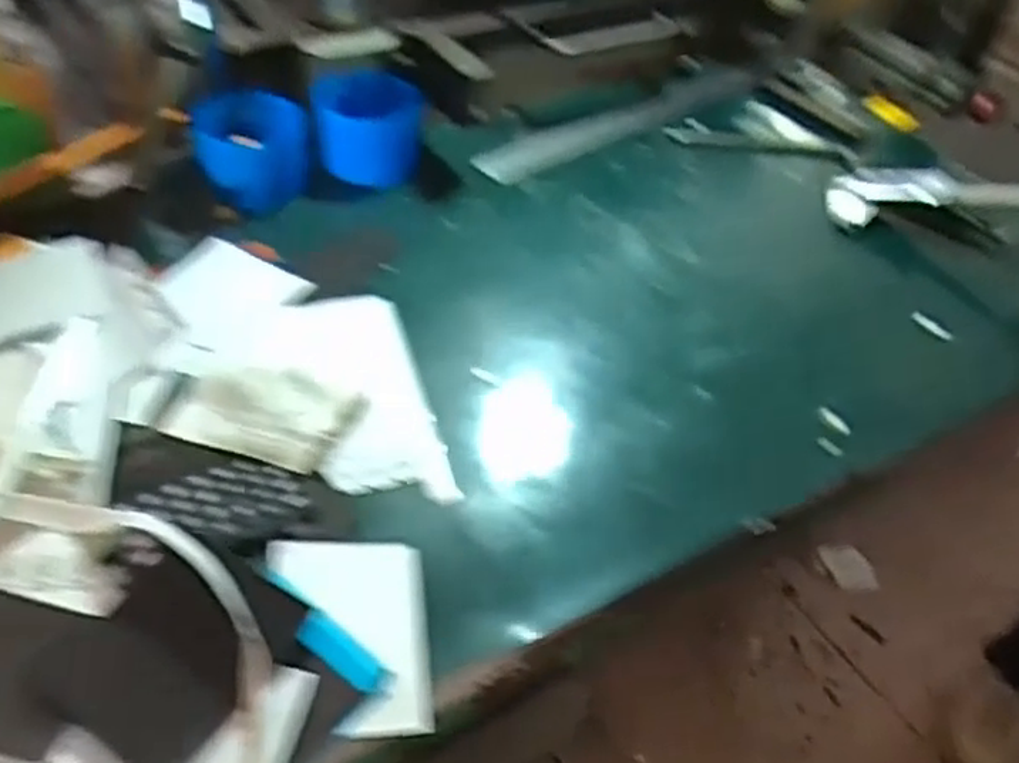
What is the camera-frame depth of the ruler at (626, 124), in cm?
74.9
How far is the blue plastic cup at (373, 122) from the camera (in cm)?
65.5
